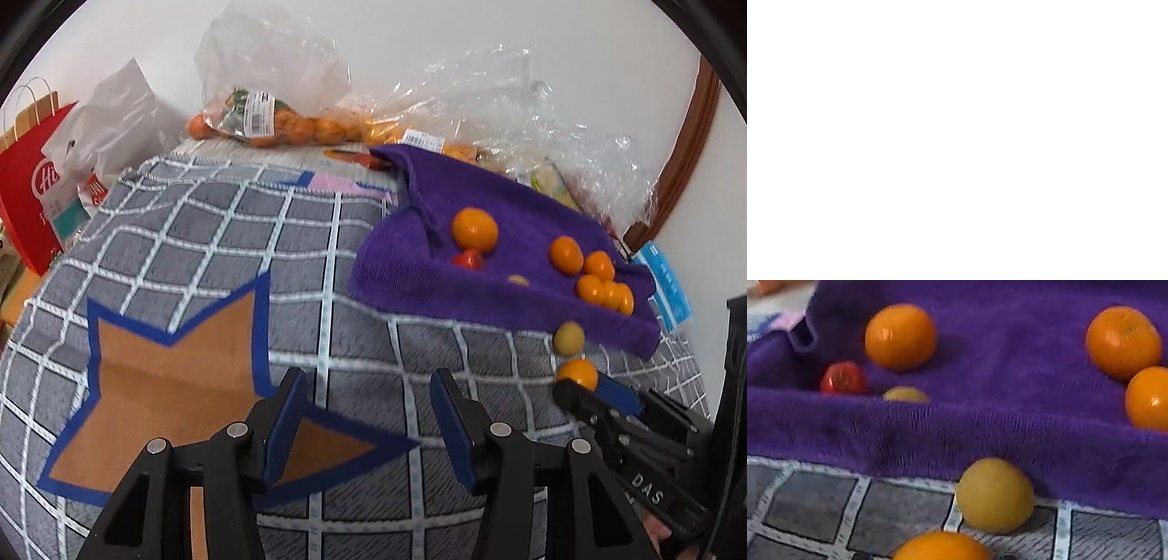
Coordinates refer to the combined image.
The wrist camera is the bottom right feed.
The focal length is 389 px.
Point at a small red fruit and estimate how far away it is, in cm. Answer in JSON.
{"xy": [844, 378], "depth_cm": 18.5}
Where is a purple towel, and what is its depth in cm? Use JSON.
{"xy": [1022, 392], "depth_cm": 18.9}
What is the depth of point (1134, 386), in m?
0.153
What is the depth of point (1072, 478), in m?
0.137
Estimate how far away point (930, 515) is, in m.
0.152
